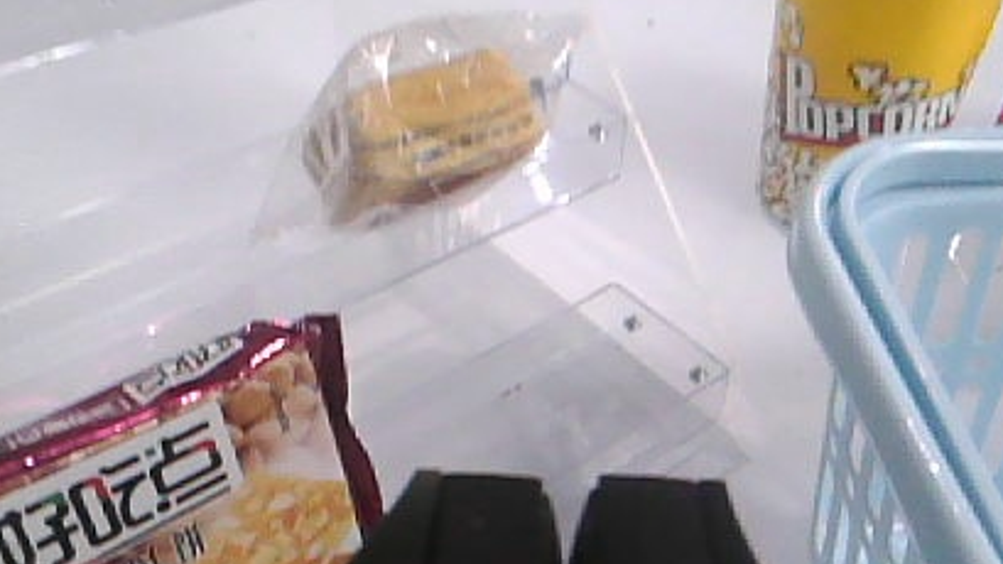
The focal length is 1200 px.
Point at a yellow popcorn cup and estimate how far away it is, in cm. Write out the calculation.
Position in the image: (888, 47)
Edge pixels: (775, 33), (980, 49)
Apparent size = √((980 − 775)² + (49 − 33)²) = 206 px
True size ≈ 9.7 cm
Distance = focal length × true size / apparent size = 1200 × 9.7 / 206 = 56.5 cm
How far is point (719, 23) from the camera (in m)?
0.845
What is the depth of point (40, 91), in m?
0.735
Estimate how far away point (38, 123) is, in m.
0.706
